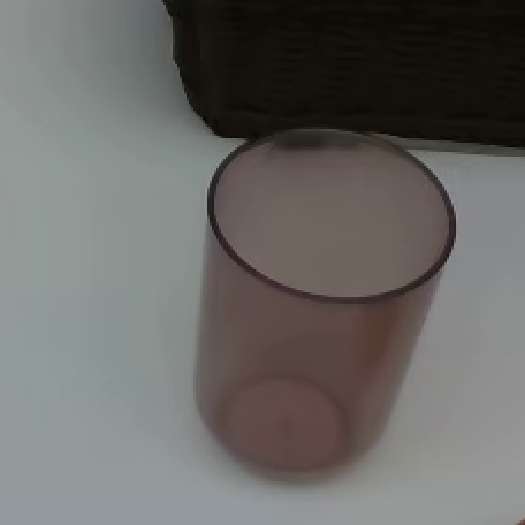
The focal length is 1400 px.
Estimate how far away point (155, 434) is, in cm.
46.8
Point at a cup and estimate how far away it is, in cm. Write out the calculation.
Pixel: (328, 247)
Endpoints: (313, 475), (337, 132)
Size in the image = √((337 − 313)² + (475 − 132)²) = 344 px
Physical size ≈ 10.9 cm
Depth = focal length × physical size / size in the image = 1400 × 10.9 / 344 = 44.4 cm
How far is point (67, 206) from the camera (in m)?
0.54
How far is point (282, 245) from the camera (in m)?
0.44
